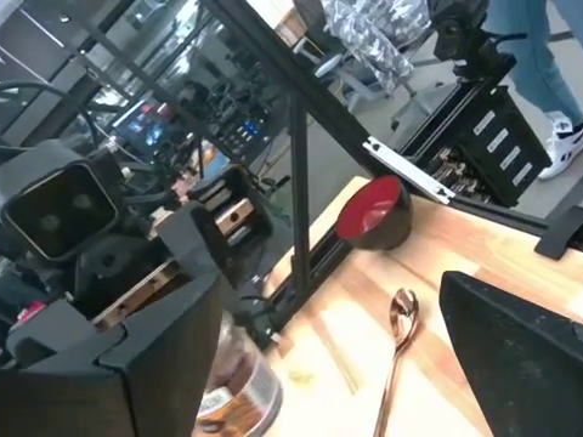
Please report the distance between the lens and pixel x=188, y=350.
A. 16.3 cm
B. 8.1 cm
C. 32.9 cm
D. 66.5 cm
B

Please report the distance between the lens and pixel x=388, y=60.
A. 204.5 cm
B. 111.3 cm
A

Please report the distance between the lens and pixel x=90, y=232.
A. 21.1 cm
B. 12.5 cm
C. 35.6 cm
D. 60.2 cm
A

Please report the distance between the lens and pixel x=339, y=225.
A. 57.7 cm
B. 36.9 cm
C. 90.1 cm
A

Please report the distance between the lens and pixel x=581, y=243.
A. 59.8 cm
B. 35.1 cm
B

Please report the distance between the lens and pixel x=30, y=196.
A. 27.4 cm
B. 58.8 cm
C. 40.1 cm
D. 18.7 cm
D

